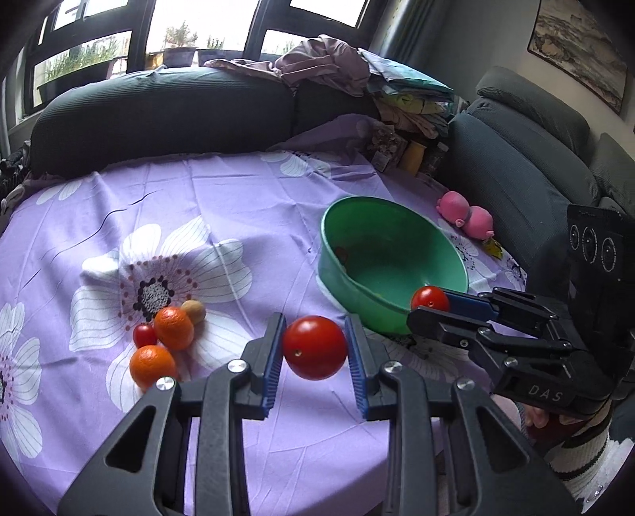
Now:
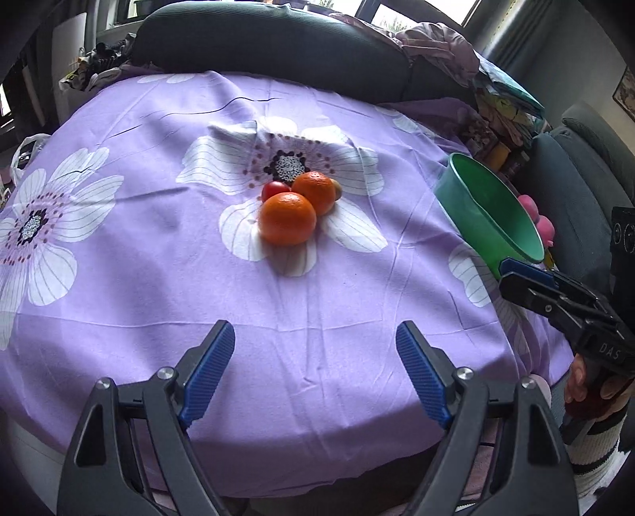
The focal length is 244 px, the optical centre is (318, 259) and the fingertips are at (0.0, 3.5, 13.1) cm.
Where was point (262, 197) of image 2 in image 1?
[134, 343]
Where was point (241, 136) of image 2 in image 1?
[107, 276]
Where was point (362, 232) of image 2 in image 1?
[231, 349]
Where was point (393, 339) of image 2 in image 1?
[267, 462]
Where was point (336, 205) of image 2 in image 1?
[204, 324]
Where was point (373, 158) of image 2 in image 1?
[236, 250]
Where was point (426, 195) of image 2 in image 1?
[301, 276]
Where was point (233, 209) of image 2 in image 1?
[115, 365]
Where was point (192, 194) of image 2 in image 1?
[81, 363]
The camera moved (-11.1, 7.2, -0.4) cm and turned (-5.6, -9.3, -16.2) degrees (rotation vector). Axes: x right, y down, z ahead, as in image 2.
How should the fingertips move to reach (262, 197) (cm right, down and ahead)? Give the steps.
Match in image 1: (134, 343)
Lens distortion: too large to triangulate
Depth ≈ 21.5 cm
Right of the camera ≈ -5.1 cm
Down from the camera ≈ -5.8 cm
From the fingertips = (right, down, depth) − fingertips = (-5.1, -5.8, 21.5) − (0.0, 3.5, 13.1) = (-5.1, -9.3, 8.4) cm
Would the fingertips close on that exact spot? no
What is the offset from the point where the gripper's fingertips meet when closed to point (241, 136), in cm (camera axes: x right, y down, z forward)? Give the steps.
Match in image 1: (107, 276)
Lens distortion: too large to triangulate
Depth ≈ 23.2 cm
Right of the camera ≈ -8.3 cm
Down from the camera ≈ -13.5 cm
From the fingertips = (right, down, depth) − fingertips = (-8.3, -13.5, 23.2) − (0.0, 3.5, 13.1) = (-8.3, -17.0, 10.1) cm
Would the fingertips close on that exact spot? no
